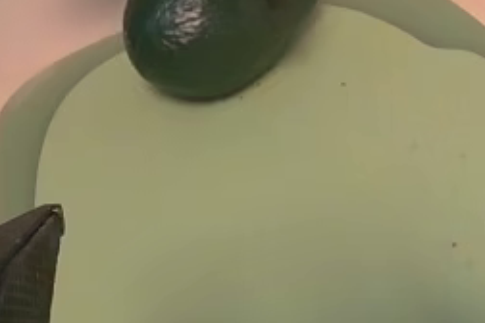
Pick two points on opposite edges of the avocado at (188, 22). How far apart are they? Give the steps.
True size ≈ 7.5 cm
Edges: (124, 22), (303, 22)
Size in pixels = 303 − 124 = 179 px
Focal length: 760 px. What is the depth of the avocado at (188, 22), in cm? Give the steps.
Distance = focal length × true size ÷ size in pixels = 760 × 7.5 ÷ 179 = 31.8 cm
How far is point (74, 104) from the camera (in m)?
0.343
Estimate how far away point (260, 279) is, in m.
0.252
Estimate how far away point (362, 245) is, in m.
0.253
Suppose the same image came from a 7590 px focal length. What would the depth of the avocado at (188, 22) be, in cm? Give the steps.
Distance = focal length × true size ÷ size in pixels = 7590 × 7.5 ÷ 179 = 318.0 cm
